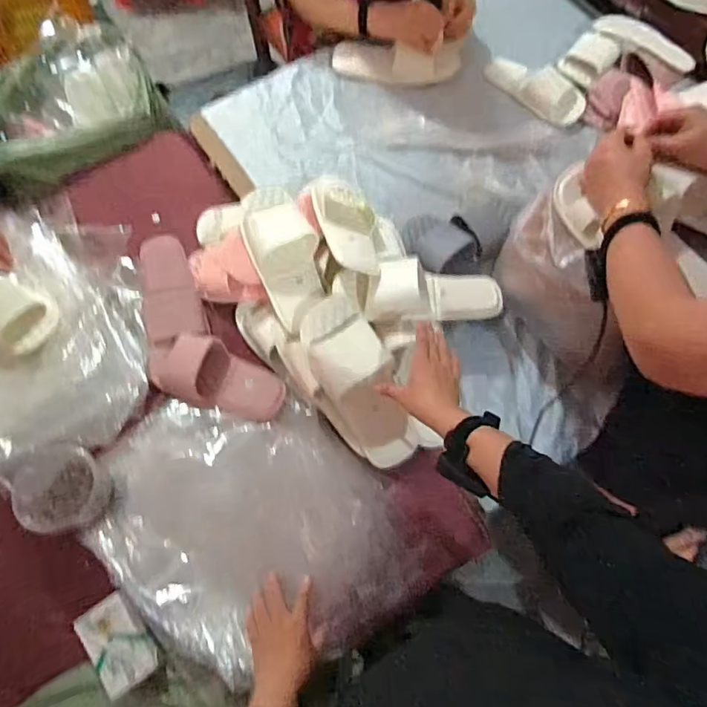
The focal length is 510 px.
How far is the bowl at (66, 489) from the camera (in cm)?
71.7
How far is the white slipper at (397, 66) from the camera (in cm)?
109.0
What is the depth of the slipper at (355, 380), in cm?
77.9
